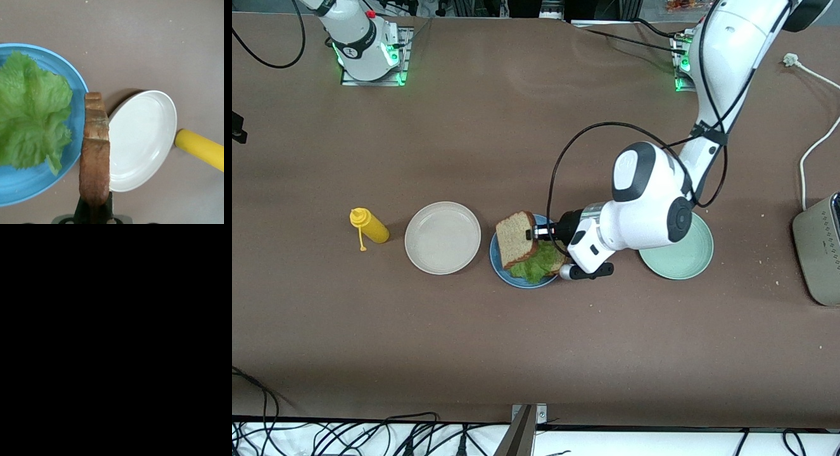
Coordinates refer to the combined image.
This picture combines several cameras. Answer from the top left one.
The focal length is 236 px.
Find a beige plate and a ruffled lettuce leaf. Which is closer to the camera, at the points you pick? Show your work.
Beige plate: at (142, 138), depth ≈ 48.2 cm
Ruffled lettuce leaf: at (14, 116), depth ≈ 24.0 cm
Depths: 24.0 < 48.2
Closer: ruffled lettuce leaf
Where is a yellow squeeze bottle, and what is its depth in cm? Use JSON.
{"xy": [212, 153], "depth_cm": 50.2}
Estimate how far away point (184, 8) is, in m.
0.436
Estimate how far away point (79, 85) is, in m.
0.320
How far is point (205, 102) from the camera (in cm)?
61.4
